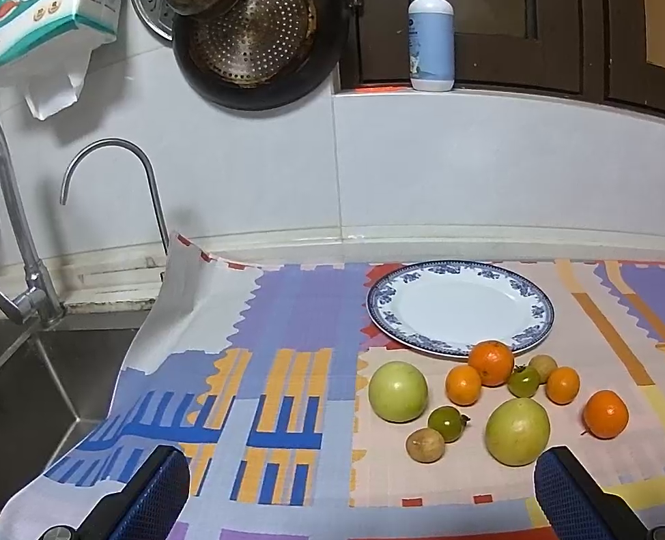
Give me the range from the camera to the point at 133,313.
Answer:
58.4 cm
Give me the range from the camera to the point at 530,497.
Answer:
23.9 cm
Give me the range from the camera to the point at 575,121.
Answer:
48.6 cm
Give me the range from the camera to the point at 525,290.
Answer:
49.0 cm
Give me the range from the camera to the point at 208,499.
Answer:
26.6 cm
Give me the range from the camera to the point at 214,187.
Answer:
58.6 cm
